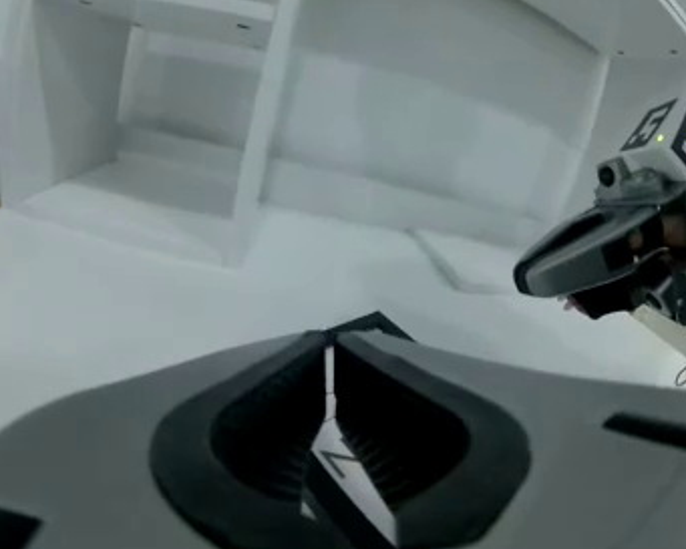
Operator: Range to the surface at (507, 121)?
Robot: 52.8 centimetres
Operator: Tell me the distance between the surface at (220, 282) and the surface at (513, 83).
Robot: 63.9 centimetres
Operator: What distance is the surface at (328, 437) from the camera at?
Robot: 18.4 centimetres
Operator: Depth order question: does the surface at (220, 282) come after the surface at (159, 39) going away from the camera?
Robot: no
Operator: Tell which is farther away: the surface at (151, 5) or the surface at (513, 83).
Robot: the surface at (513, 83)
Operator: Depth of the surface at (280, 250) from the viewer?
Robot: 37.9 centimetres
Operator: If you measured straight from the surface at (507, 121) to the surface at (280, 250) with a ruler, what would you get?
Robot: 52.5 centimetres
